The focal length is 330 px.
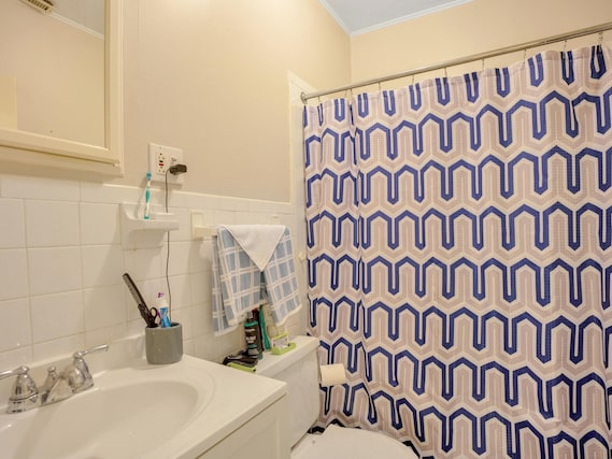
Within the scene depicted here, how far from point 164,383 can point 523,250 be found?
131 cm

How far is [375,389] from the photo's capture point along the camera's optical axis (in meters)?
1.51

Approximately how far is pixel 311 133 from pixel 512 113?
34.1 inches

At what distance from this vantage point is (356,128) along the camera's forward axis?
1.57 metres

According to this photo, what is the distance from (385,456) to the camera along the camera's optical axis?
114 centimetres

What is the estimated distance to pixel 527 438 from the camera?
4.11 feet

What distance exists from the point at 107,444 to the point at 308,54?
5.85ft

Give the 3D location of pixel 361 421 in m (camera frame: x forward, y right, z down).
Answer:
(1.53, 0.26, 0.90)

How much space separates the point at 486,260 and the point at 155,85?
1343 millimetres

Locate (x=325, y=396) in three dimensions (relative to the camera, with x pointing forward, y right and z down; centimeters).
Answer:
(159, 9, 81)

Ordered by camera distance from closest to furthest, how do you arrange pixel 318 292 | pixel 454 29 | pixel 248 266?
pixel 248 266
pixel 318 292
pixel 454 29

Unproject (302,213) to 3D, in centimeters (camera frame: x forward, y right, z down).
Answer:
(166, -2, -8)

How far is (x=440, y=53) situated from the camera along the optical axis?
2018mm

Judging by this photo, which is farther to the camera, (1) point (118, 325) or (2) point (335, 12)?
(2) point (335, 12)

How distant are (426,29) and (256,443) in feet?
7.69

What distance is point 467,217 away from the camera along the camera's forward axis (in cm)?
136

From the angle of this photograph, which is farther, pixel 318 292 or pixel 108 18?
pixel 318 292

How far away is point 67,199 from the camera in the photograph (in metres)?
0.76

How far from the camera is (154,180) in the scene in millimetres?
939

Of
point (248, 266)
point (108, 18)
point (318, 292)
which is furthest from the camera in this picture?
point (318, 292)

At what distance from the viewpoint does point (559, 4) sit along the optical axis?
5.73 ft

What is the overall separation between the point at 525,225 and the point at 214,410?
1256mm

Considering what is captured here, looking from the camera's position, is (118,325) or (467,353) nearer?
(118,325)
